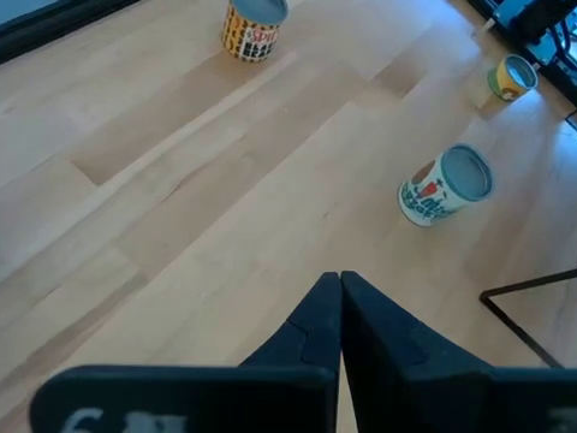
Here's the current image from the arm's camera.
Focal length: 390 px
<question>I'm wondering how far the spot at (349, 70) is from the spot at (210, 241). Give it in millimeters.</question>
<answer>298</answer>
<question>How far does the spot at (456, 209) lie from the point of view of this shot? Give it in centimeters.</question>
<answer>41.5</answer>
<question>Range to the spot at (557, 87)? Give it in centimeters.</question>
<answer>66.0</answer>
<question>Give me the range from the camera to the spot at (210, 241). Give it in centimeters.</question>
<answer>37.0</answer>
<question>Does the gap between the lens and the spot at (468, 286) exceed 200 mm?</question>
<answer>Yes.</answer>
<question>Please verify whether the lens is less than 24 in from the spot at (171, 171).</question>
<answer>Yes.</answer>
